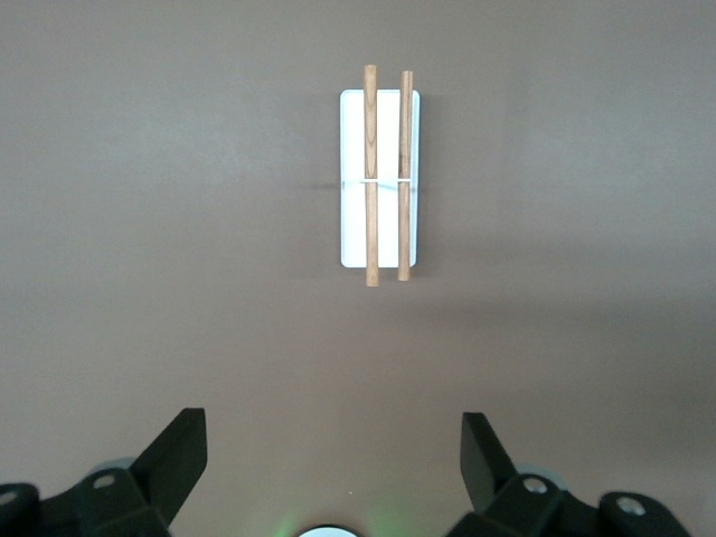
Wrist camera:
remaining gripper advance to the wooden rod at (406,77)? I need it in centimetres. Answer in JSON.
=> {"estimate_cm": 34}
Which way should you move, and how far in each direction, so you point directly at the wooden rod at (406,77)? I need it in centimetres. Answer in JSON. Count right and down as positive.
=> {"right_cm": 6, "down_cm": -25}
